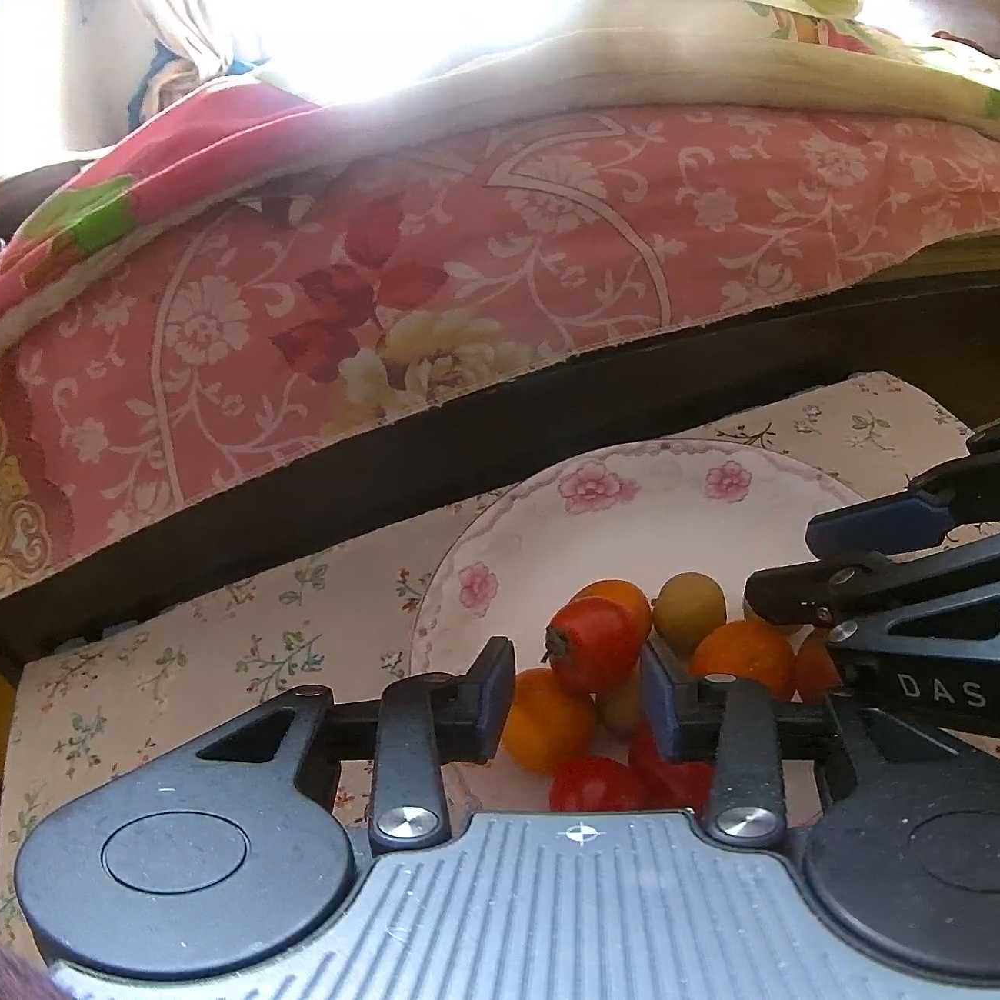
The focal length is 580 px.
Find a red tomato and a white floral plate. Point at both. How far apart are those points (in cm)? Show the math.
Red tomato: pixel (595, 646), depth ≈ 15.8 cm
White floral plate: pixel (645, 515), depth ≈ 24.1 cm
Difference across the image ≈ 4.4 cm
Depth difference = 24.1 − 15.8 = 8.3 cm
Total distance = √(difference across the image² + depth difference²) = √(4.4² + 8.3²) = 9.4 cm
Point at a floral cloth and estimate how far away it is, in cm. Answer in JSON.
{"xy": [197, 655], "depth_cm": 22.6}
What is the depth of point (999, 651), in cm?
6.9
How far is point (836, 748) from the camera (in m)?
0.081
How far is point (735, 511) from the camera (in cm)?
23.4
